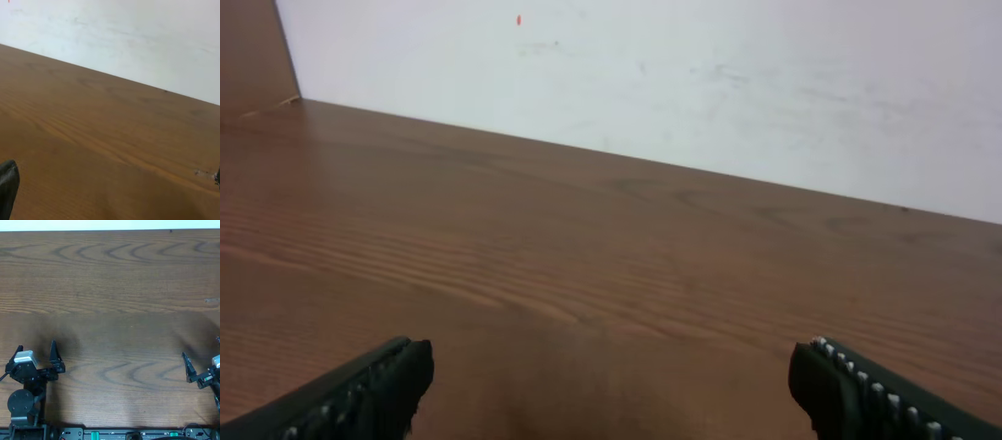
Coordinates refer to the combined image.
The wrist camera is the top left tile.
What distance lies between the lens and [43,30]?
69.7cm

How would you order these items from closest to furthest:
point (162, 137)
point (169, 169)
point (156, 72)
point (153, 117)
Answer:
point (169, 169), point (162, 137), point (153, 117), point (156, 72)

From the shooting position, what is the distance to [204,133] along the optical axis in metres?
0.43

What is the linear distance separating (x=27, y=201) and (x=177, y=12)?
1.743 ft

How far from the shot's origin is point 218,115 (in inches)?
20.14

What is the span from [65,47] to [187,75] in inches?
16.38

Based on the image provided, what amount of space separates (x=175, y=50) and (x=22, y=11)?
544mm

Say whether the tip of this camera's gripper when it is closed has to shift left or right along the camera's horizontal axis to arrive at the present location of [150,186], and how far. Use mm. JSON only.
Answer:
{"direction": "right", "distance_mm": 60}

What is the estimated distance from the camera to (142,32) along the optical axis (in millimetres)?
567

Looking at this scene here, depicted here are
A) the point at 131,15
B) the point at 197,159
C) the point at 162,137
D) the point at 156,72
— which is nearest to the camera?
the point at 197,159

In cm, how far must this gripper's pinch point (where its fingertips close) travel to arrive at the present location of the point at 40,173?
23.6

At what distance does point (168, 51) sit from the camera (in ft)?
1.83

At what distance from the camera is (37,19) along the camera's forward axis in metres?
0.69

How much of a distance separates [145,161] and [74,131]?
147mm

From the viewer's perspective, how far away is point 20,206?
252mm

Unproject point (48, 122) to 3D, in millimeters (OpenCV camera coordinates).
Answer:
(-124, 25, 406)

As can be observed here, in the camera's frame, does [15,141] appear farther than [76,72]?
No

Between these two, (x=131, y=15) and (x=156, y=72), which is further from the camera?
(x=156, y=72)

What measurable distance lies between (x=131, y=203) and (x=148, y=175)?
0.06m

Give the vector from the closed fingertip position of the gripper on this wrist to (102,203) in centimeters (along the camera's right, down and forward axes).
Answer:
(-1.1, 9.2, 17.4)

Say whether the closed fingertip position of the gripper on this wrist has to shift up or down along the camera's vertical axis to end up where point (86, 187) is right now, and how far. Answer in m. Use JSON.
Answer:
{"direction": "down", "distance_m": 0.078}

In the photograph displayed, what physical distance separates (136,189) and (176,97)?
1.176ft

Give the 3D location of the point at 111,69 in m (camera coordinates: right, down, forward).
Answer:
(0.004, -0.134, 0.657)

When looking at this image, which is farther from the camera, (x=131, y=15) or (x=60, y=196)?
(x=131, y=15)

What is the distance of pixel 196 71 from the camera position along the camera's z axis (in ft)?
1.82

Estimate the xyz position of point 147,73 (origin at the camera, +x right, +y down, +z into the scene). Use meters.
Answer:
(0.116, -0.113, 0.615)

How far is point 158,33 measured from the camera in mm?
551
